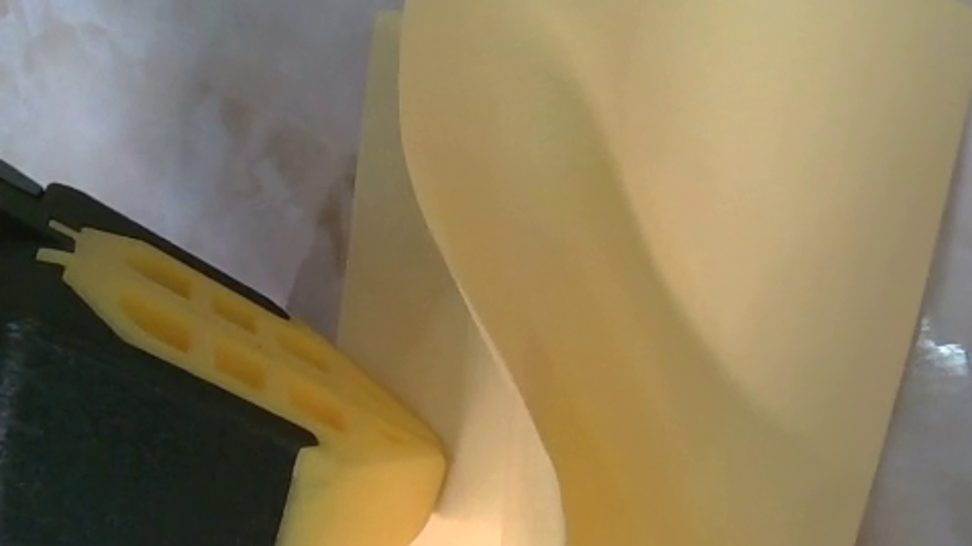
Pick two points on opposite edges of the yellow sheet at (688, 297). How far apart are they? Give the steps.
Physical span ≈ 7.4 cm
Opposite edges: (431, 233), (905, 351)
Span in pixels = sqrt((905 - 431)^2 + (351 - 233)^2) = 488 px
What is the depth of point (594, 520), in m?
0.119
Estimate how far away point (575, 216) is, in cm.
11.9
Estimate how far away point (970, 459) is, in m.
0.096
